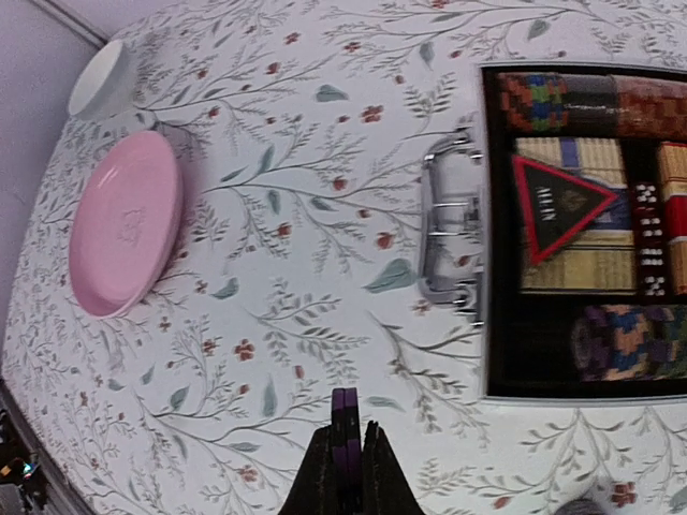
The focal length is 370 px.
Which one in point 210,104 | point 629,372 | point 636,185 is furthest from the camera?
point 210,104

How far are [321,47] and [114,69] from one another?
26.3cm

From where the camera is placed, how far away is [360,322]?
230 millimetres

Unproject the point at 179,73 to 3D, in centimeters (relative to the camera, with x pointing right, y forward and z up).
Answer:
(-20.2, 37.8, 22.2)

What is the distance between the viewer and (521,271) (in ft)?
0.56

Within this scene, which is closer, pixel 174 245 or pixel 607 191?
pixel 607 191

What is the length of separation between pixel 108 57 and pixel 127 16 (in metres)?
0.20

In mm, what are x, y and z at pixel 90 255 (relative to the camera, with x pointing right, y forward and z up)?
(-294, 354, 0)

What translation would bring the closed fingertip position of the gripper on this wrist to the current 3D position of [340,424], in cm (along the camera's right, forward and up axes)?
(-0.2, -0.9, 1.1)

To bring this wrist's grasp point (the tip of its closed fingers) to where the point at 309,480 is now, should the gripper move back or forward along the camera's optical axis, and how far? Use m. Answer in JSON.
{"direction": "back", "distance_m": 0.027}

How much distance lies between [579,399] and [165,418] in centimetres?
30.9

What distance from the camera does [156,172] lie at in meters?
0.33

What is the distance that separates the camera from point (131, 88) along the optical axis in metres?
0.39

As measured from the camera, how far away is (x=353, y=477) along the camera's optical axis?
0.07 metres

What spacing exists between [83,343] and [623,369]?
48.5 cm

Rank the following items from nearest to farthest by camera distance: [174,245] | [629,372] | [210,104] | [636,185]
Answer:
[629,372], [636,185], [174,245], [210,104]

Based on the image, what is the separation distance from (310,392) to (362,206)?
129 millimetres

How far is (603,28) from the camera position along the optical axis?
0.666 ft

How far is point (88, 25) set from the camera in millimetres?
501

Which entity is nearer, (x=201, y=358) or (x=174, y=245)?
(x=201, y=358)

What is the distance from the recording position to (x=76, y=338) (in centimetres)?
34.9

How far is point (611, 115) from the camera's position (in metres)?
0.16

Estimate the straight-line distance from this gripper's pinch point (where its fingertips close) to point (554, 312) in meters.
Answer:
0.13

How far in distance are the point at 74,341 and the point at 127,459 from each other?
0.16 m

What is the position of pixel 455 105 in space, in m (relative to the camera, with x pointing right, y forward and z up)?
(0.078, 0.237, 0.106)

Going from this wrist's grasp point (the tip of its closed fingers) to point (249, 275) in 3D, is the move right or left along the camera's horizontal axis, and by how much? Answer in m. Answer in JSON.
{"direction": "left", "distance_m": 0.073}

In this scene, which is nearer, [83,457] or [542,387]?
[542,387]
